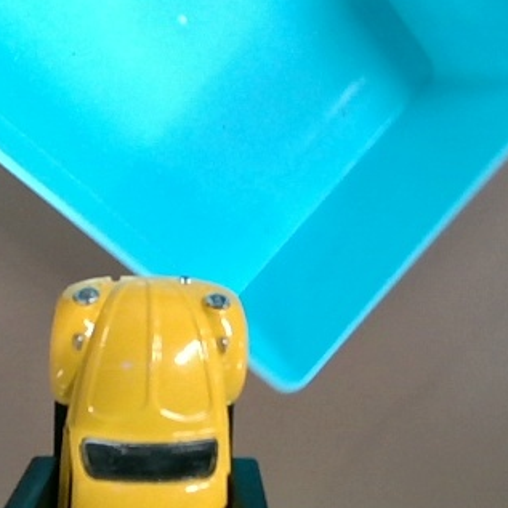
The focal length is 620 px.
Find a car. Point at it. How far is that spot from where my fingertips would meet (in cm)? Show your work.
Where the fingertips would meet: at (147, 492), depth ≈ 16.4 cm
Car: at (146, 351), depth ≈ 14.2 cm
Ahead = object depth - fingertip depth = 14.2 - 16.4 = -2.2 cm
Right of the fingertips ≈ 0.1 cm
Down from the fingertips ≈ -4.0 cm
Straight-line distance = √(ahead² + right² + down²) = √((-2.2)² + 0.1² + (-4.0)²) = 4.6 cm
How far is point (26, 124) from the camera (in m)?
0.351
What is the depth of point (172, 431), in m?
0.138
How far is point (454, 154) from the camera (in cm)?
36.6
